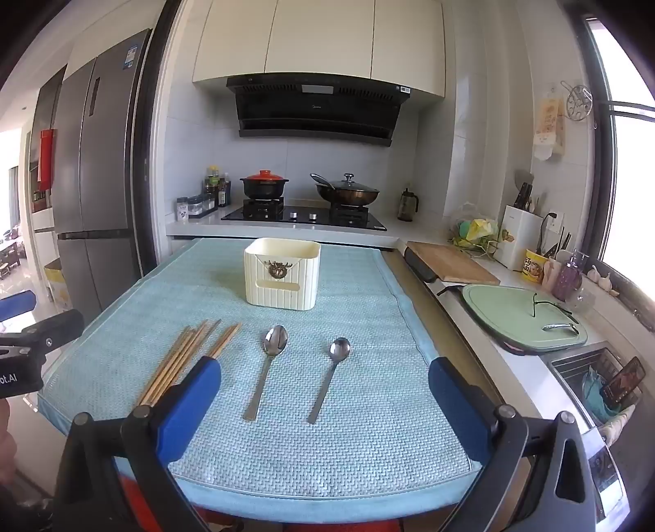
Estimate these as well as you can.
### Give me the range from the camera to the surface at <110, 226>. (in centimetres)
87.1

### Give me the range from the camera to the surface at <509, 285>. (in centimetres)
64.9

### Give me the range from the camera to the surface at <251, 420>. (in centimetres)
29.3

### Give me the range from the camera to the surface at <530, 358>. (in centimetres)
33.2

### Give me the range from the camera to the surface at <384, 107>. (in centimetres)
105.6

